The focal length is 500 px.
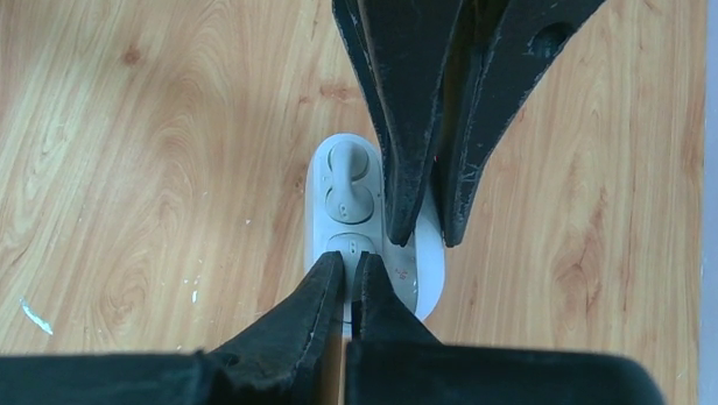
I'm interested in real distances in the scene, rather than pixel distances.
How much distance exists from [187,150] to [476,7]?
0.343 m

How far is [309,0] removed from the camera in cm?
45.8

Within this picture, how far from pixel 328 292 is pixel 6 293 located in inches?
13.40

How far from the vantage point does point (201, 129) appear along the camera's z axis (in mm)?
407

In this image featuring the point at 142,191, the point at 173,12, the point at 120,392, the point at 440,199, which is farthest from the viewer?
the point at 173,12

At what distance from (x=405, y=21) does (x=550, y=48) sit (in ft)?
0.104

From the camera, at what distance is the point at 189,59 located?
41.5cm

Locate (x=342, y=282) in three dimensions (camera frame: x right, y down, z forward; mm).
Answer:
(-4, 20, 126)

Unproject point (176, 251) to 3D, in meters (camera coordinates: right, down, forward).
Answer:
(-0.140, 0.038, 0.383)

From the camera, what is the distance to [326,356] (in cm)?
8.4

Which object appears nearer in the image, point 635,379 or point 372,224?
point 635,379

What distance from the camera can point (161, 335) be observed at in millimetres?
369

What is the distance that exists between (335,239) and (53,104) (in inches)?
12.98

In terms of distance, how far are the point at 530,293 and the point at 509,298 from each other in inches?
0.90

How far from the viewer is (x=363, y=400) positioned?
0.104 ft

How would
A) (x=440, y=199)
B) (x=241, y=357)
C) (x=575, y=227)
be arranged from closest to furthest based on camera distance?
(x=241, y=357)
(x=440, y=199)
(x=575, y=227)

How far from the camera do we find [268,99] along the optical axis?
1.403 ft

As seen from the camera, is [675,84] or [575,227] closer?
[575,227]

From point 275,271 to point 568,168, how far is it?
1.010 ft

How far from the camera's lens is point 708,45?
590mm

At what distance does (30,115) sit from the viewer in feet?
1.227

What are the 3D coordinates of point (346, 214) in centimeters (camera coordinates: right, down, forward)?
(-0.4, 0.4, 15.7)

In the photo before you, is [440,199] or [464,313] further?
[464,313]
